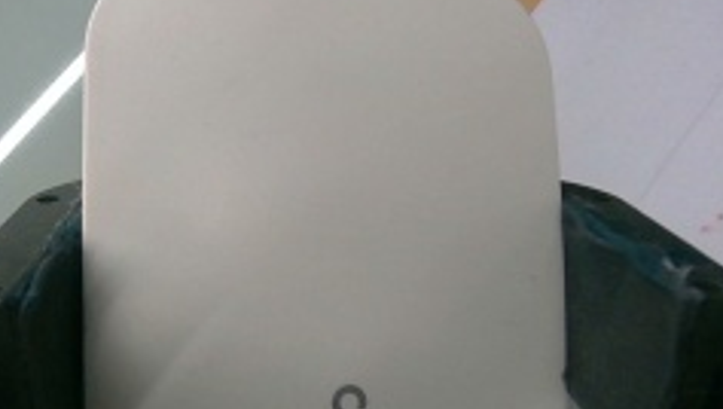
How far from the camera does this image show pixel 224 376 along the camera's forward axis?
84 millimetres

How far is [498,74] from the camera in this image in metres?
0.096

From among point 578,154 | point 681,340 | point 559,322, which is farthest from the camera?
point 578,154

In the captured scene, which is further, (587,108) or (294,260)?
(587,108)

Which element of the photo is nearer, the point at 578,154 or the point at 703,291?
the point at 703,291

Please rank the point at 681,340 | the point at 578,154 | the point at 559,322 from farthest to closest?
the point at 578,154, the point at 559,322, the point at 681,340

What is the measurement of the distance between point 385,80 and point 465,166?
1.6 centimetres

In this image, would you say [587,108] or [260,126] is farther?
[587,108]

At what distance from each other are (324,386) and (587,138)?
270 mm

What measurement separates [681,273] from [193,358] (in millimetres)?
59

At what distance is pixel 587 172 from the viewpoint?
31.4cm

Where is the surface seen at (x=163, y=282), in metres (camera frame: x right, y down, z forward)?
(-0.026, 0.010, 0.084)

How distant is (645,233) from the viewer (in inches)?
3.46

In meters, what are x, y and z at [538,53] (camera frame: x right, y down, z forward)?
(0.024, -0.021, 0.098)

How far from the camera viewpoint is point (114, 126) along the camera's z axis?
0.280ft

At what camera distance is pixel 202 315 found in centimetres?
8.5

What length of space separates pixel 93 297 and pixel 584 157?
277 mm

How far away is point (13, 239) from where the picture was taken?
81 mm

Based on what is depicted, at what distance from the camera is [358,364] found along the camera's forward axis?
8.8 centimetres

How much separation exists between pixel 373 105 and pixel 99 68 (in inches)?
1.45

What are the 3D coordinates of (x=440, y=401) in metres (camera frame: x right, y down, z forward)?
(0.011, 0.027, 0.091)

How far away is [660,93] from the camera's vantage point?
31.8 centimetres
